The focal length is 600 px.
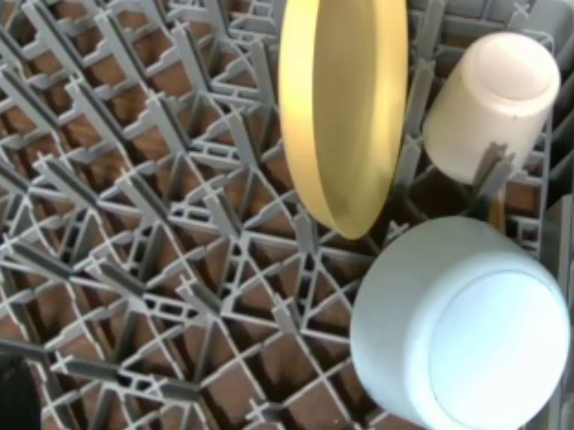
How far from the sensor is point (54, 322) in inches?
16.23

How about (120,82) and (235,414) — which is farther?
(120,82)

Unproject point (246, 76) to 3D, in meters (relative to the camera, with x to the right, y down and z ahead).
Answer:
(-0.031, -0.108, 0.461)

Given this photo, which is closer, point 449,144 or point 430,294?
point 430,294

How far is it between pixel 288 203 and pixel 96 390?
174mm

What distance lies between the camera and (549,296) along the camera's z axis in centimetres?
30.1

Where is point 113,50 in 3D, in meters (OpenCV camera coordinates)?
(-0.127, -0.120, 0.434)

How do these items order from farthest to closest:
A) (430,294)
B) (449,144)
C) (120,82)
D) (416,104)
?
(120,82), (416,104), (449,144), (430,294)

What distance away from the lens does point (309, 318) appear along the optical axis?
0.40 meters

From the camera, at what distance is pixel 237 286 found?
15.97 inches

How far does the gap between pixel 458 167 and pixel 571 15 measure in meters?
0.15

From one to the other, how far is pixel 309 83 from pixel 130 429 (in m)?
0.25

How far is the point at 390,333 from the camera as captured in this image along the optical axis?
29.8 centimetres

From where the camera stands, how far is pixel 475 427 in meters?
0.30

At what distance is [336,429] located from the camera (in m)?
0.38

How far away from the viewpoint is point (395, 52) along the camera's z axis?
40.2 centimetres

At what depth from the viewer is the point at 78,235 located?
16.83 inches

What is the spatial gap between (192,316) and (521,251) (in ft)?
0.69

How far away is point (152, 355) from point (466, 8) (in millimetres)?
340

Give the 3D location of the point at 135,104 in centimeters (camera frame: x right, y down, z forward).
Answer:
(-11.7, -8.6, 46.2)

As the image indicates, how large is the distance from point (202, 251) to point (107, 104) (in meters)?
0.15

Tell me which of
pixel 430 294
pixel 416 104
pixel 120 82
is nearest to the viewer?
pixel 430 294

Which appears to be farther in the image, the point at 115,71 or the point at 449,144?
the point at 115,71
